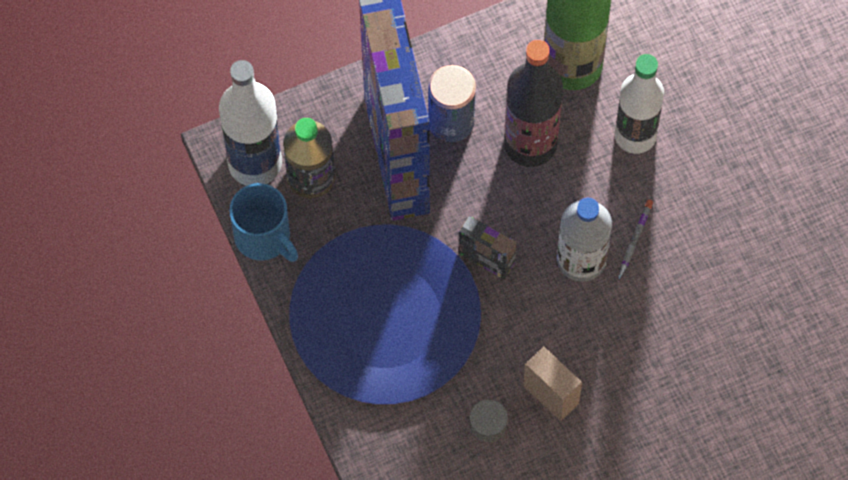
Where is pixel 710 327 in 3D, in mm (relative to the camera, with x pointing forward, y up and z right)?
(3983, -121, 395)

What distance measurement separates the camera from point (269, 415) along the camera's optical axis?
4634 millimetres

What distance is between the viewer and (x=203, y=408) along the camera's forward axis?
4639 mm

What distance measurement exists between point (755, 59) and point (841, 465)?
0.615 m

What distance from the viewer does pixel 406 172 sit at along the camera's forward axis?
12.783 feet

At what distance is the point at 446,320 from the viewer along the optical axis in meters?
3.981

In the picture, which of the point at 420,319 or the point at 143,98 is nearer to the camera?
the point at 420,319

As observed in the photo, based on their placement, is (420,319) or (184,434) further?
(184,434)

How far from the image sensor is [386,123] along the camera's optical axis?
12.379 ft

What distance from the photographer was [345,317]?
3986 mm

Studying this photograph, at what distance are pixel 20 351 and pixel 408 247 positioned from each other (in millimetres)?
929

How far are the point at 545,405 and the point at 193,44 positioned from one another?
123.1cm

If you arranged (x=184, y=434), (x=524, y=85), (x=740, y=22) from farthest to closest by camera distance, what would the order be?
(x=184, y=434) → (x=740, y=22) → (x=524, y=85)

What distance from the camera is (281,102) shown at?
411.3cm

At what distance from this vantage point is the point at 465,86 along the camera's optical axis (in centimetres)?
398.7

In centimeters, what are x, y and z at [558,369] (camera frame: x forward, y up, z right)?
(386.4, -17.3, 18.0)

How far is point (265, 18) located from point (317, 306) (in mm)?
1033
